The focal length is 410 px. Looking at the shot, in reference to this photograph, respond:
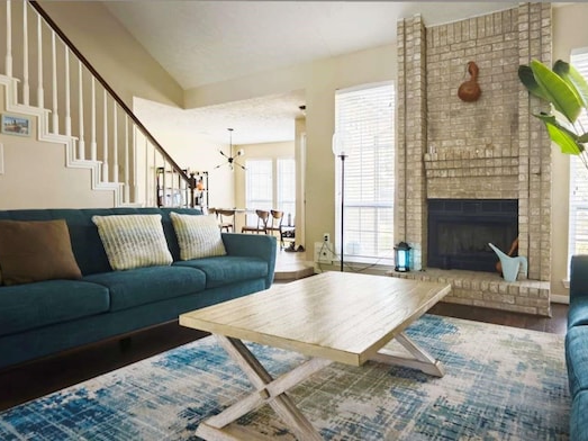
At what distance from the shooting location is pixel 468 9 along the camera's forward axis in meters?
2.26

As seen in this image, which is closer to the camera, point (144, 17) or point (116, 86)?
point (144, 17)

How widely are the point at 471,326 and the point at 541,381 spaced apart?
2.94 ft

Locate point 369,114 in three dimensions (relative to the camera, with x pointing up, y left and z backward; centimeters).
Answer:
(115, -81, -443)

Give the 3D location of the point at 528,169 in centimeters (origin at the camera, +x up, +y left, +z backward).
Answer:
(44, -201, -345)

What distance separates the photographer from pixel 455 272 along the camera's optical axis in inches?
151

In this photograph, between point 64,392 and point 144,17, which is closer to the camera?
point 144,17

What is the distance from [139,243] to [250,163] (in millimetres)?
7211

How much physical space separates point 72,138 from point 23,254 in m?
1.57

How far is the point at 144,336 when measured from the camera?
9.18ft

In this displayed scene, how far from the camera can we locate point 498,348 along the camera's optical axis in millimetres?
2429

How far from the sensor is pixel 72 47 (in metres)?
3.66

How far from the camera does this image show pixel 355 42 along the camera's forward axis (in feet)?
2.42

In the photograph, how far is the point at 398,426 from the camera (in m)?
1.63

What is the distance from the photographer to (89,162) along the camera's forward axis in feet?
12.2

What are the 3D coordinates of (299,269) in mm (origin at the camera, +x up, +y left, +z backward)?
(-558, -68, -4736)

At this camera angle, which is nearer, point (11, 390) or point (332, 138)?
point (11, 390)

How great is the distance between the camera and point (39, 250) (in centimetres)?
241

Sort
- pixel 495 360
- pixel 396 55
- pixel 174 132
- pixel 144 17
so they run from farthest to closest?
pixel 174 132, pixel 396 55, pixel 495 360, pixel 144 17

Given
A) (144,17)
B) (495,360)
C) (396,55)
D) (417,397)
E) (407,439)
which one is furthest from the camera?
(396,55)

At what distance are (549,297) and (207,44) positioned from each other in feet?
10.1

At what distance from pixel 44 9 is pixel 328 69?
2.79m

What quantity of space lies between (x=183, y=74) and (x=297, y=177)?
2.34 m
